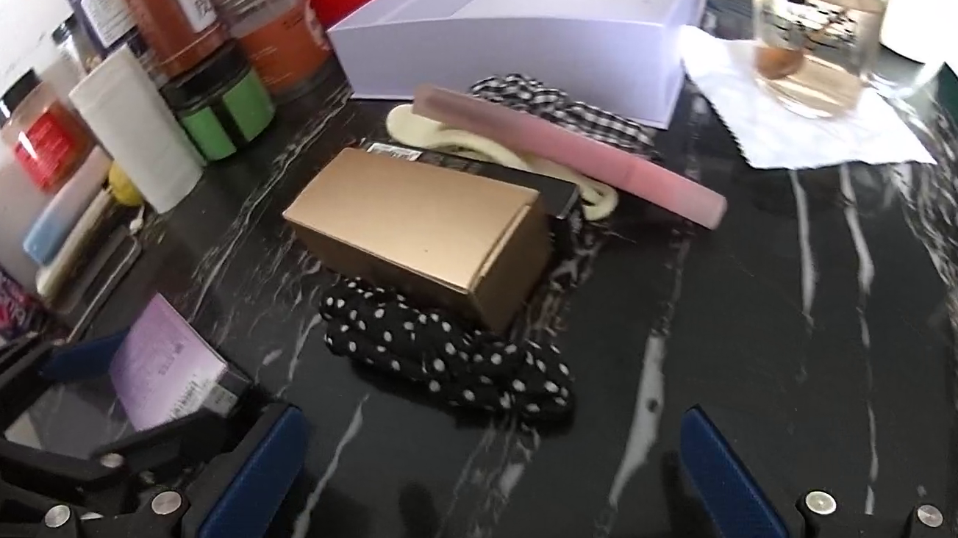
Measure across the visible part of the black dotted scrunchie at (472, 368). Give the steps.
Actual size: about 2.4 cm
Edges: (433, 396), (457, 323)
Apparent size = sqrt((457 - 433)^2 + (396 - 323)^2) = 77 px
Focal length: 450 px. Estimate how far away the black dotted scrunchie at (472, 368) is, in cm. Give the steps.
Depth = focal length * actual size / apparent size = 450 * 2.4 / 77 = 14.0 cm
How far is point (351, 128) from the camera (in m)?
0.280
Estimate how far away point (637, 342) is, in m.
0.148
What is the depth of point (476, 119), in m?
0.174
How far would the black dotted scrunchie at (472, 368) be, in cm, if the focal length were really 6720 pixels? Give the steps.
Depth = focal length * actual size / apparent size = 6720 * 2.4 / 77 = 209.5 cm
